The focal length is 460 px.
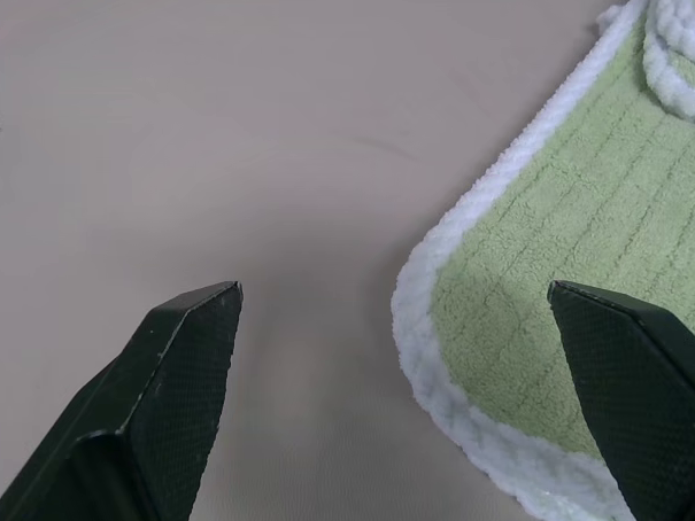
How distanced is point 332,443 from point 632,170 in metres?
0.143

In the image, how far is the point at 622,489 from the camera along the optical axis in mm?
74

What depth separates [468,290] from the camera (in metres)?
0.139

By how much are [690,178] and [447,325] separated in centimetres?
11.0

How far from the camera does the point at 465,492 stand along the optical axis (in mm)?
117

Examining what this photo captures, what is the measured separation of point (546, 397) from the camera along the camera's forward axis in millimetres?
122

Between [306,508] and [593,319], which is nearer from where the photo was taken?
[593,319]

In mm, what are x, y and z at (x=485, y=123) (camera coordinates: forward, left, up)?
(191, -59, 58)

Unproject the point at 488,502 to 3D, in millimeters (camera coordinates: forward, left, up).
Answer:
(115, -36, -62)

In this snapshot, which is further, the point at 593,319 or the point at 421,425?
the point at 421,425

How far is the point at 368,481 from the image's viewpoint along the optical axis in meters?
0.120

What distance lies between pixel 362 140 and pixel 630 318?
0.464 ft

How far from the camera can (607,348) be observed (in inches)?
3.09

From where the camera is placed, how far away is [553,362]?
12.7cm

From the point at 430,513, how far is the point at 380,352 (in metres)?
0.046

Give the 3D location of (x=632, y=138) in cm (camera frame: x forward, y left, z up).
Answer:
(17.0, -10.9, 4.7)

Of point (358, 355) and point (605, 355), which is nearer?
point (605, 355)

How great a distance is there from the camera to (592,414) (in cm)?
8.4

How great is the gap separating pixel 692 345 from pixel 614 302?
0.56 inches

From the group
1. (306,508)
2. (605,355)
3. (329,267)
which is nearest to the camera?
(605,355)

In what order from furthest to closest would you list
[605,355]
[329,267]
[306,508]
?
[329,267]
[306,508]
[605,355]

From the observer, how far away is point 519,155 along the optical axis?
6.46 inches

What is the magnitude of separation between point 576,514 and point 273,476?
3.01 inches
